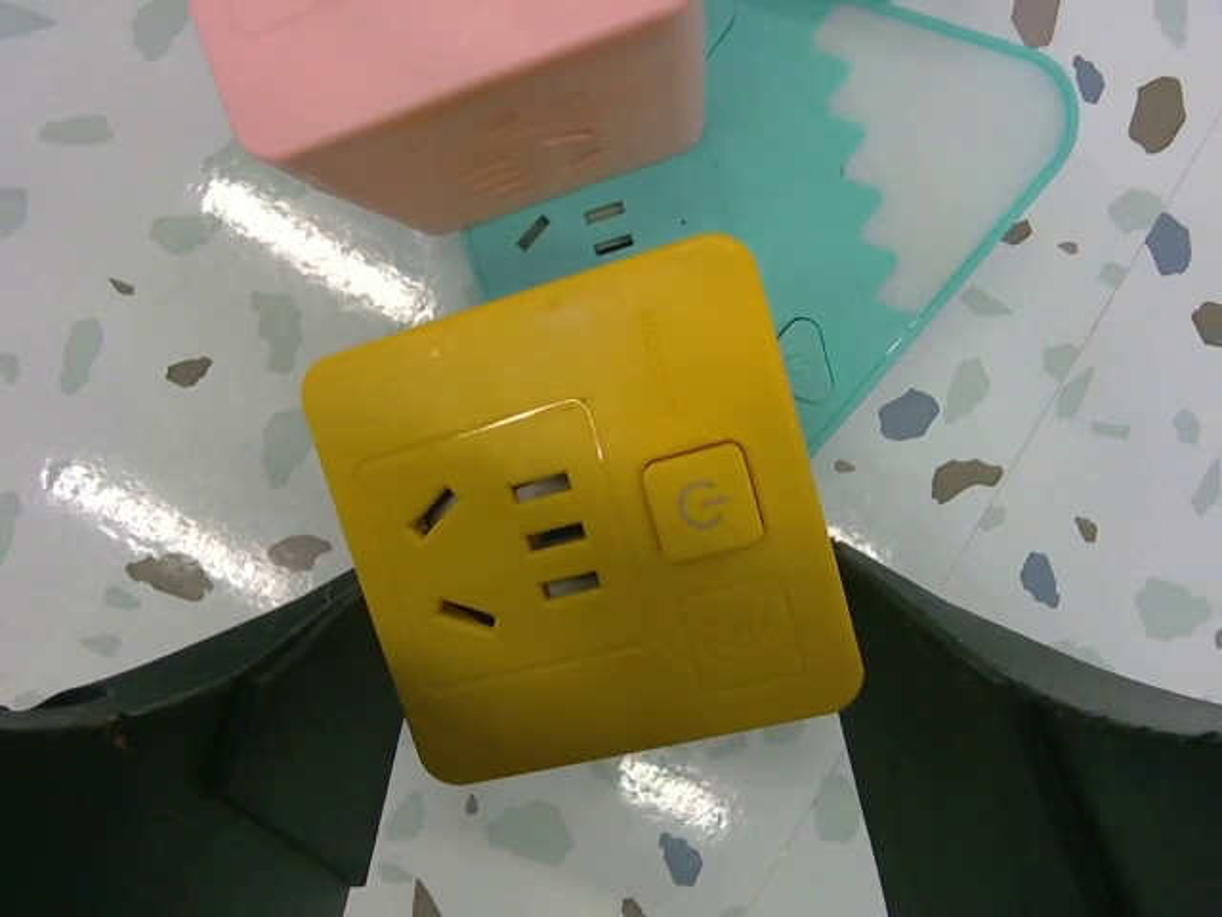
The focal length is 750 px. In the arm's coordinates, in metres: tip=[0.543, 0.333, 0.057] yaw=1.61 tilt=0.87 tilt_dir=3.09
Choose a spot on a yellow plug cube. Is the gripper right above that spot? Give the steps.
Yellow plug cube: at (583, 507)
Spot straight below the gripper: (619, 560)
Offset right in the image ≈ -0.009 m
Offset up in the image ≈ 0.014 m
Image right, in the arm's axes = (cos(yaw), sin(yaw)) = (cos(1.61), sin(1.61)) = (-0.039, 0.999)
Image up, in the arm's axes = (-sin(yaw), cos(yaw)) = (-0.999, -0.039)
Move = offset right · image right + offset up · image up = -0.009 · (-0.039, 0.999) + 0.014 · (-0.999, -0.039) = (-0.014, -0.010) m
New position = tip + move = (0.543, 0.333) + (-0.014, -0.010) = (0.529, 0.323) m
Length of the move = √((-0.014)² + (-0.010)²) = 0.017 m
Lined up (within 0.02 m)? 0.017 < 0.02, so yes
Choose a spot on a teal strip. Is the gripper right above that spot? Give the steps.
Teal strip: at (898, 191)
Spot straight below the gripper: (619, 560)
Offset right in the image ≈ 0.050 m
Offset up in the image ≈ 0.069 m
Image right, in the arm's axes = (cos(yaw), sin(yaw)) = (cos(1.61), sin(1.61)) = (-0.039, 0.999)
Image up, in the arm's axes = (-sin(yaw), cos(yaw)) = (-0.999, -0.039)
Move = offset right · image right + offset up · image up = 0.050 · (-0.039, 0.999) + 0.069 · (-0.999, -0.039) = (-0.071, 0.047) m
New position = tip + move = (0.543, 0.333) + (-0.071, 0.047) = (0.472, 0.380) m
Length of the move = √((-0.071)² + 0.047²) = 0.085 m
Lined up (within 0.02 m)? 0.085 ≥ 0.02, so no
